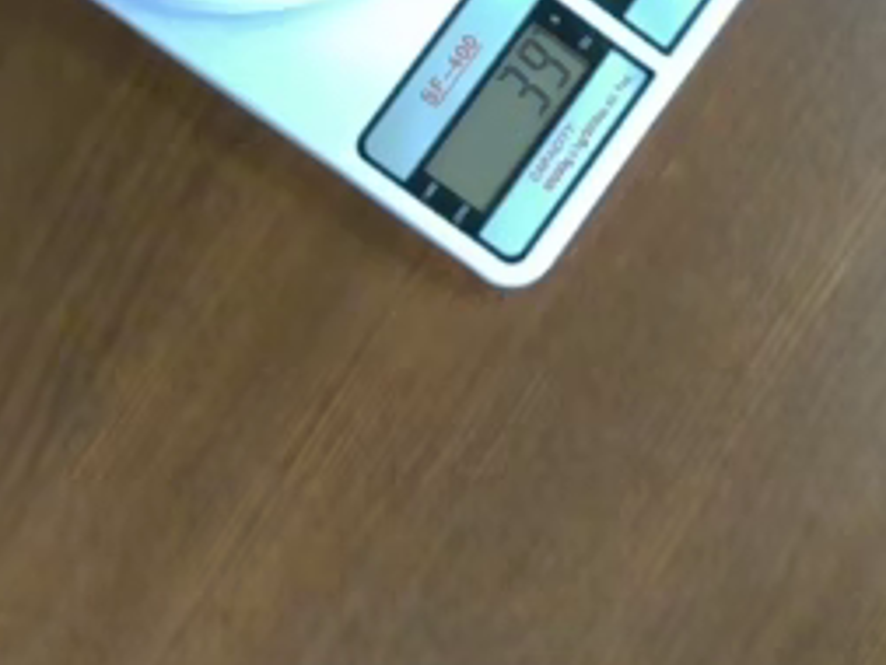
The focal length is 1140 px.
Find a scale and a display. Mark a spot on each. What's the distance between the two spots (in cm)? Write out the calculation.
Scale: pixel (464, 29), depth ≈ 31.3 cm
Display: pixel (527, 92), depth ≈ 31.6 cm
Difference across the image ≈ 2.4 cm
Depth difference = 31.6 - 31.3 = 0.3 cm
Distance = √(difference across the image² + depth difference²) = √(2.4² + 0.3²) = 2.4 cm
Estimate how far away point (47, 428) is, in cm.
32.5
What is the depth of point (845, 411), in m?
0.327
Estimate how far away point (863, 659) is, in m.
0.321
